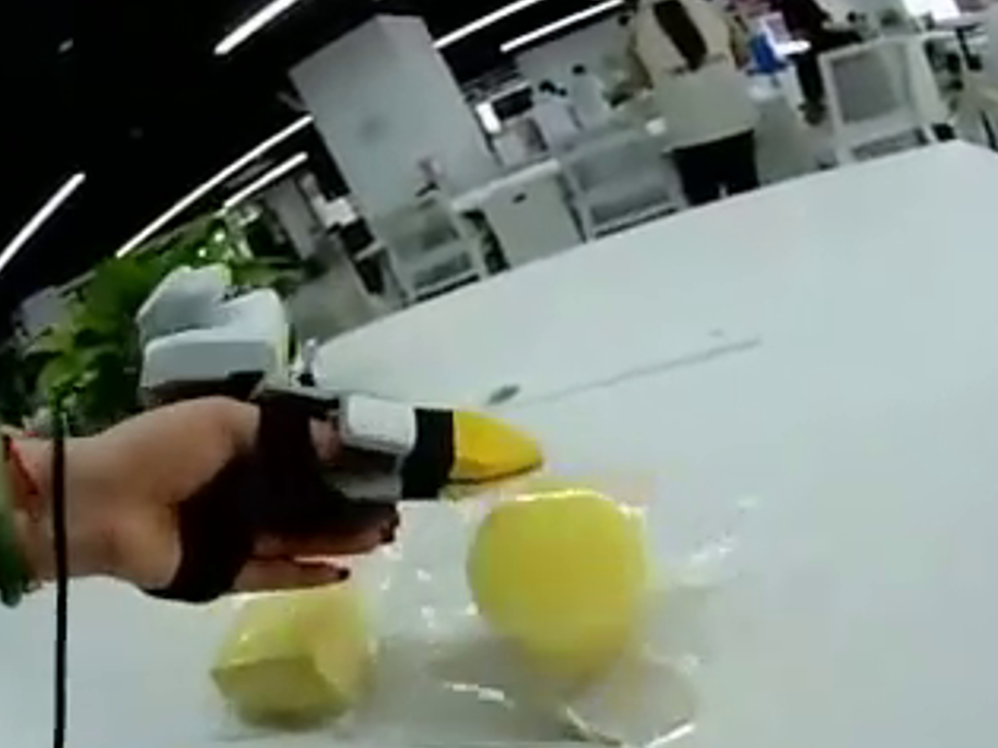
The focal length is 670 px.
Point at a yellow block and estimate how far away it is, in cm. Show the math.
Position in the image: (559, 578)
Endpoints: (559, 489), (559, 676)
Apparent size = 676 − 489 = 187 px
True size ≈ 8.7 cm
Distance = focal length × true size ÷ apparent size = 670 × 8.7 ÷ 187 = 31.2 cm
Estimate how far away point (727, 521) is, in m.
0.33
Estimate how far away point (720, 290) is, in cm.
61.9
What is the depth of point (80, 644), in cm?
61.5
